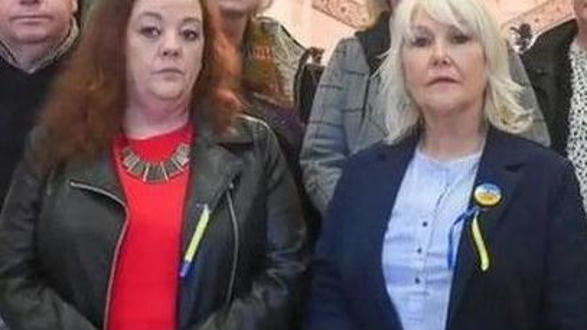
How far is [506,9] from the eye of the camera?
25.6 meters

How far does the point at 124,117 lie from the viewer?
10.3 ft

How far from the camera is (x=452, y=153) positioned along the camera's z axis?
308 centimetres

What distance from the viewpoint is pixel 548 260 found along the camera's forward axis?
293 cm

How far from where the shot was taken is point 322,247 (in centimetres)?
313

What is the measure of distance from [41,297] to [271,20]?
1557 mm

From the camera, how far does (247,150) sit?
10.3 ft

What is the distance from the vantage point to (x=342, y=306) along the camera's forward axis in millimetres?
3093

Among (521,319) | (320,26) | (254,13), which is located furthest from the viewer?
(320,26)

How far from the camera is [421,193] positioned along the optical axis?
304cm

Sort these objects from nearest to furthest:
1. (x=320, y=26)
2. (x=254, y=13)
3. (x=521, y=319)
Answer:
(x=521, y=319), (x=254, y=13), (x=320, y=26)

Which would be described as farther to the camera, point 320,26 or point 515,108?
point 320,26

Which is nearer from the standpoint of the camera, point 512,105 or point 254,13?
point 512,105

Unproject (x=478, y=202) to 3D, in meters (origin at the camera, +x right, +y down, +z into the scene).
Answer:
(0.43, 0.09, 2.94)

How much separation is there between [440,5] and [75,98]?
2.98ft

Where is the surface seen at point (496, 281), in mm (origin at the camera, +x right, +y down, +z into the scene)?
(466, 269, 2887)

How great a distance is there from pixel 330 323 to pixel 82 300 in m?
0.59

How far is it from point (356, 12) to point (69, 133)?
2082cm

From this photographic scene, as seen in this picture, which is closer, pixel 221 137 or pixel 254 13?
pixel 221 137

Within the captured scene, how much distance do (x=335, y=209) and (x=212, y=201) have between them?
0.32 meters

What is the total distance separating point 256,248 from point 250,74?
41.9 inches

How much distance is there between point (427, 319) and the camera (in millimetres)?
2952

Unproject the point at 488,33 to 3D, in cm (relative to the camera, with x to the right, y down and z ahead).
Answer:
(47, -31, 301)
